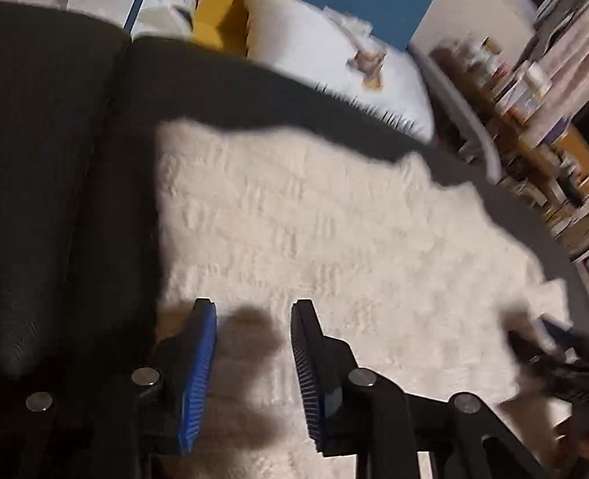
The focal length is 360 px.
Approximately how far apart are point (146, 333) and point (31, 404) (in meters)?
0.07

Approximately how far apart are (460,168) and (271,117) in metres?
0.31

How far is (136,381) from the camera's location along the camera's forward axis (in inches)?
2.76

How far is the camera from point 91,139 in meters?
0.17

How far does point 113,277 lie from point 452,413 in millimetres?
134

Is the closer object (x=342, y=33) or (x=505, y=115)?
(x=342, y=33)

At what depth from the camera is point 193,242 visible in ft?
0.43

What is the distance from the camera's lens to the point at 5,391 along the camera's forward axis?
0.293ft

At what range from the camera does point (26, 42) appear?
0.547ft

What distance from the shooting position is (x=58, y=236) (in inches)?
5.20

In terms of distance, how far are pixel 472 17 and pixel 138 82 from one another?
1391 millimetres

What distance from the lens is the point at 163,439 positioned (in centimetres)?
6.2

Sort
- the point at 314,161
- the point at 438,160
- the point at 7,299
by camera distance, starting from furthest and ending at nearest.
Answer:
the point at 438,160 → the point at 314,161 → the point at 7,299

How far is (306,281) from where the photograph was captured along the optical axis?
15.4 cm

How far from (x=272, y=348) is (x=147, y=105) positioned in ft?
0.54

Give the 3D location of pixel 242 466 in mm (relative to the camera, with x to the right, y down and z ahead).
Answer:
(-14, 74, 97)

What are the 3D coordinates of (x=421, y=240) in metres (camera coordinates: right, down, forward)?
(0.089, 0.002, 0.235)

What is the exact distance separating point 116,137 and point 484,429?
20.5cm

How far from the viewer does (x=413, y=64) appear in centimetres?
82.6

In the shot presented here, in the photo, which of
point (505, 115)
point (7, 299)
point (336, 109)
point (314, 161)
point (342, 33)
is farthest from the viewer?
point (505, 115)

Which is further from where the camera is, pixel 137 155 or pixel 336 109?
pixel 336 109

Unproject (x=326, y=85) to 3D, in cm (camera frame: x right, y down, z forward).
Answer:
(6.5, -28.3, 61.3)
